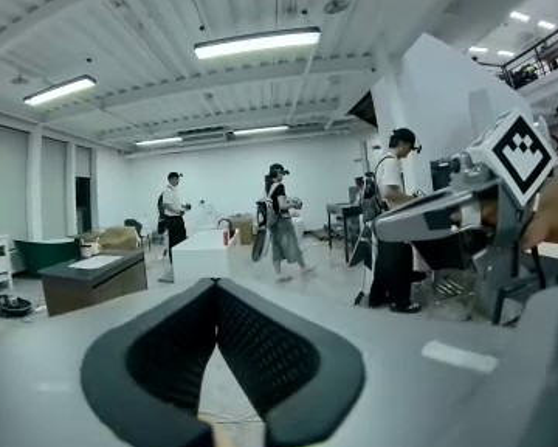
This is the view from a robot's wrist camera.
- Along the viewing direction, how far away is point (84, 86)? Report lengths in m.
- Point (84, 86) sits about 1.631 m away.
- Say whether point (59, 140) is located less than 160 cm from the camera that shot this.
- no
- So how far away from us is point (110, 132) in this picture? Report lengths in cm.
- 371.9 cm, roughly.
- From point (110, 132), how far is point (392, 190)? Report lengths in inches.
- ~195.8 in
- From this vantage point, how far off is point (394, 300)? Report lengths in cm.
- About 217.8 cm from the camera.
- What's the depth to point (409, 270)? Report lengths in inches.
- It's about 81.9 in away.
